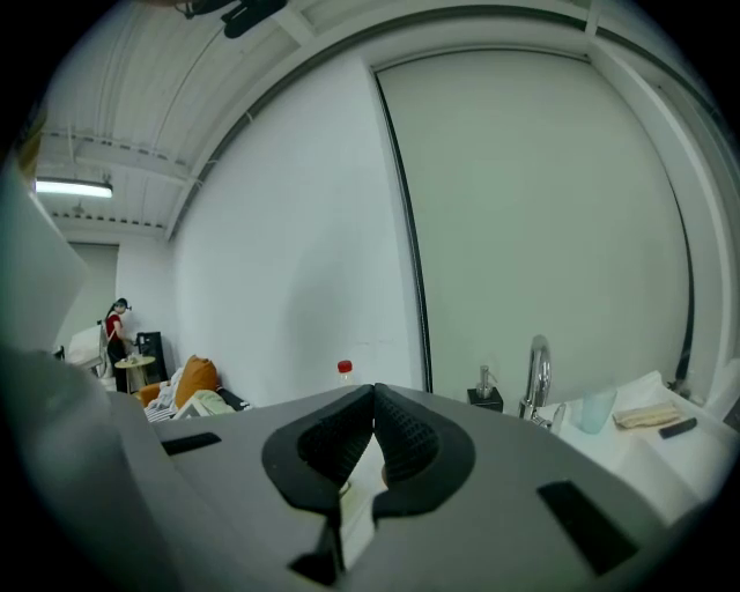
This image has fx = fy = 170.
1. depth of point (472, 346)
Answer in a sentence.
From the viewpoint of this photo, point (472, 346) is 21 inches away.
2. Where along the depth axis is point (524, 235), counting from the camera? Answer in a sentence.
In this image, the depth of point (524, 235) is roughly 18 inches.
3. How much farther from the camera is point (296, 374) than point (368, 232)? Answer in a sentence.
The distance from the camera to point (296, 374) exceeds that to point (368, 232) by 5 inches.
